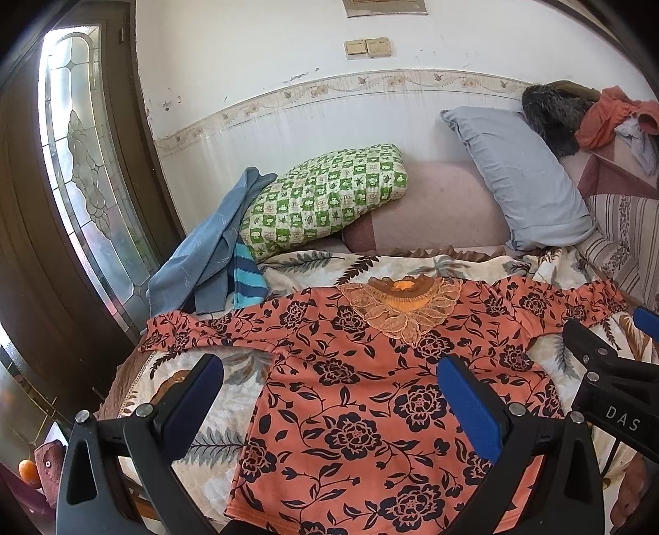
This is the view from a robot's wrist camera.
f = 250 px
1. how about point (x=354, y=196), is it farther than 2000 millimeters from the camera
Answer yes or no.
No.
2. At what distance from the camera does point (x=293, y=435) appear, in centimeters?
30.5 centimeters.
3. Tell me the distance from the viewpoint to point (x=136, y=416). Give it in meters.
0.057 meters.
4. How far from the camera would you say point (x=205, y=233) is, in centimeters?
63.0 centimeters.
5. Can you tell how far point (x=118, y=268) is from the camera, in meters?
0.766 meters.
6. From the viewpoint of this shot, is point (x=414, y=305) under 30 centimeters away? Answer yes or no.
No.
